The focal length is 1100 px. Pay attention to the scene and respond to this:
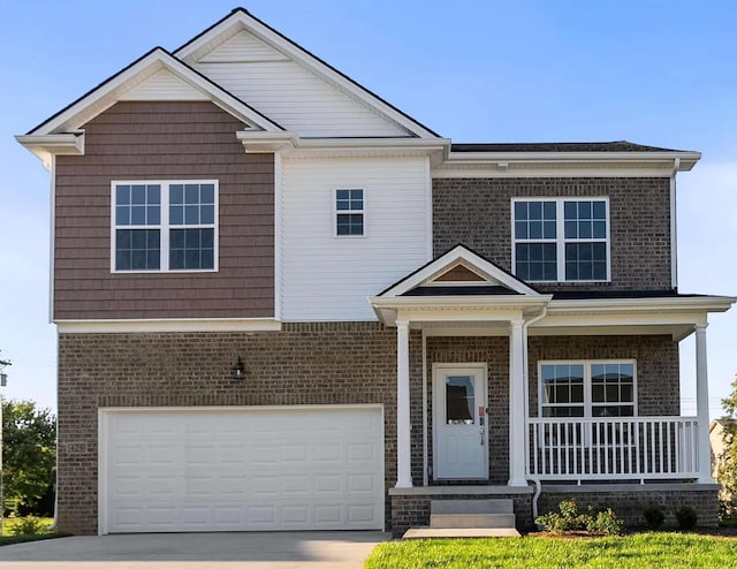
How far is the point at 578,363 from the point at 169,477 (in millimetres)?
7231

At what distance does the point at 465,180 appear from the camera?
63.3 ft

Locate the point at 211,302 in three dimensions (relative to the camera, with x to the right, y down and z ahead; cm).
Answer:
(-259, 29, 1811)

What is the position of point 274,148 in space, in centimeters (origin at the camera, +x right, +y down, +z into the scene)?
(-155, -225, 1811)

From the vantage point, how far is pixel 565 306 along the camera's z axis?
17281 mm

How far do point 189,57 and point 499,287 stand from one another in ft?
22.7

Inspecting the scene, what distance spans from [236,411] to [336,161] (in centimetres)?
456

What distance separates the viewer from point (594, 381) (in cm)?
1894

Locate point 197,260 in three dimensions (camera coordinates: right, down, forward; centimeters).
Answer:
(-284, -39, 1820)

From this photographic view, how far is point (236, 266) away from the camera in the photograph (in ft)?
59.5

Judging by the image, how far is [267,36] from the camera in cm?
1906

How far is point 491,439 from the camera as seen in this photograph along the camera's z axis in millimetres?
18547

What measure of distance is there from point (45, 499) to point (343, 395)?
81.7ft

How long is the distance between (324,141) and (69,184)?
4306mm

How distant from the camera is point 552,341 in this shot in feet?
62.1

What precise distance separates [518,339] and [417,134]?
4.09 metres

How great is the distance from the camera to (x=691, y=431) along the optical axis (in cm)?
1731

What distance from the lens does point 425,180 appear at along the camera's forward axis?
61.3 ft
